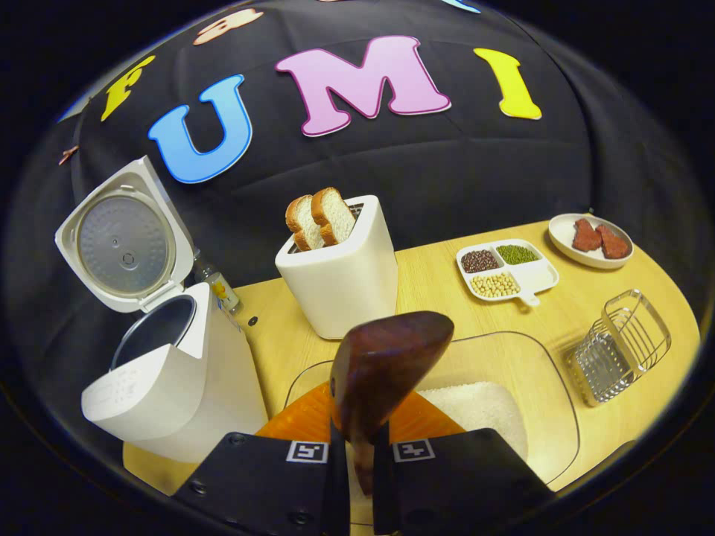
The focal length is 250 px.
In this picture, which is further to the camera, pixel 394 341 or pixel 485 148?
pixel 485 148

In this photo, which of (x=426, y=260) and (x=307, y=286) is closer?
(x=307, y=286)

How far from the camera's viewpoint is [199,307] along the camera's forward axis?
25.6 cm

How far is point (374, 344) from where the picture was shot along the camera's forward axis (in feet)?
0.217

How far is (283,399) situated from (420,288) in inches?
11.58

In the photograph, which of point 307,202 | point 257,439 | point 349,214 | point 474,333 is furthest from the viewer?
point 349,214

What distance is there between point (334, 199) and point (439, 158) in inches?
13.92

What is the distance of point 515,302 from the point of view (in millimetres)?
292

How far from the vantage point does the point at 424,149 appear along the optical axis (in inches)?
19.32

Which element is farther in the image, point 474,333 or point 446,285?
point 446,285

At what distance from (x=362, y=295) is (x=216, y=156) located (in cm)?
53.2

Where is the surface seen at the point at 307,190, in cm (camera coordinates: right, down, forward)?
(-11.9, -21.3, 54.4)

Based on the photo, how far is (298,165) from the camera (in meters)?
0.507

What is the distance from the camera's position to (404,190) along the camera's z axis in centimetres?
55.1

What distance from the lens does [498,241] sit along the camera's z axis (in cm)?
41.7

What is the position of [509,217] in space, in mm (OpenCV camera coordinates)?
(443, -172, 586)

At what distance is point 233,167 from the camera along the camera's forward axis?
49.2cm

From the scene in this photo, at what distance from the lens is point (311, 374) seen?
0.301m

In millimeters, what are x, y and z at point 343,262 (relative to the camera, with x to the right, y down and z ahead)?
(-15, -7, 266)

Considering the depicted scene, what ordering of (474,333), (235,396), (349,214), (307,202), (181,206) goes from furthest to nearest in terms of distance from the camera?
(181,206) > (349,214) > (307,202) > (474,333) > (235,396)

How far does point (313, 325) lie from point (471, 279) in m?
0.261

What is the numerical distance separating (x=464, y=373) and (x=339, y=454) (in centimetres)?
22.2

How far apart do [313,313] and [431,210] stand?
430 mm
